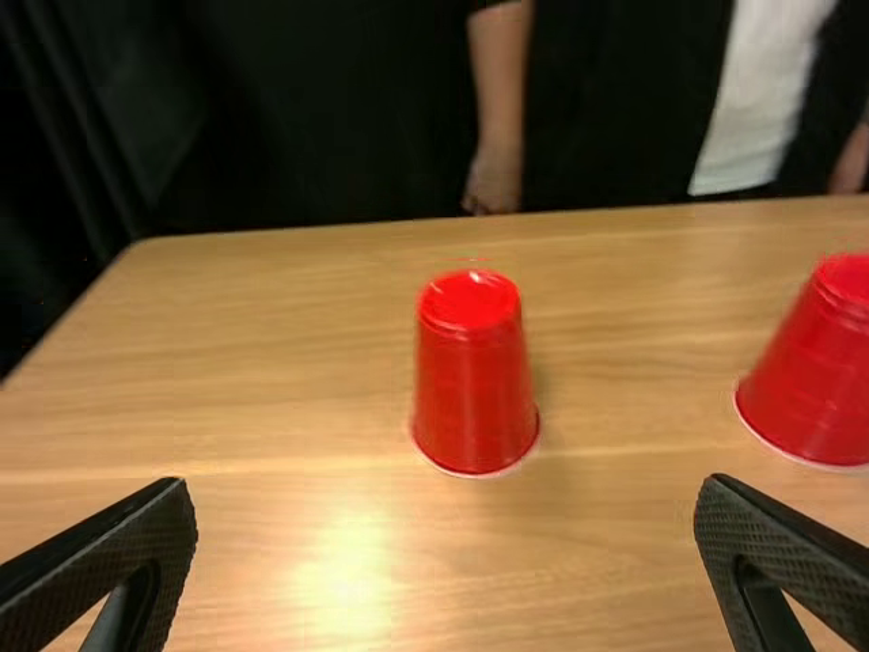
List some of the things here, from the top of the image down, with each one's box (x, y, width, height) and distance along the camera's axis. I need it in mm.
1. red plastic cup: [736, 254, 133, 216]; 329 mm
2. red plastic cup: [413, 270, 126, 207]; 327 mm

